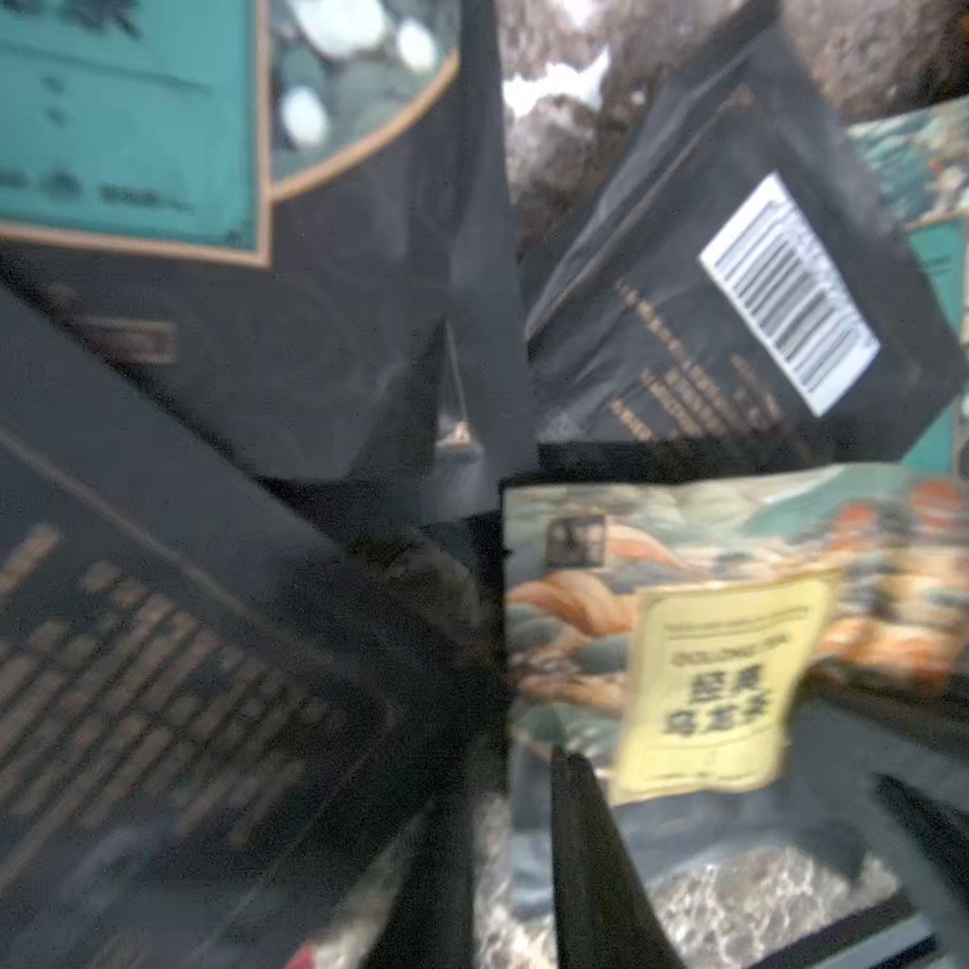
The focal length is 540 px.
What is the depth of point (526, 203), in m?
0.085
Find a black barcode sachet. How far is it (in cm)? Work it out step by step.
Location: (769, 264)
Edge pixels: (751, 328), (834, 266)
Size in the image = sqrt((834 - 751)**2 + (328 - 266)**2) = 104 px
Real size ~ 1.8 cm
Depth = focal length * real size / size in the image = 540 * 1.8 / 104 = 9.3 cm
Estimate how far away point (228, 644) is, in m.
0.062
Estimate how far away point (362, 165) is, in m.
0.062
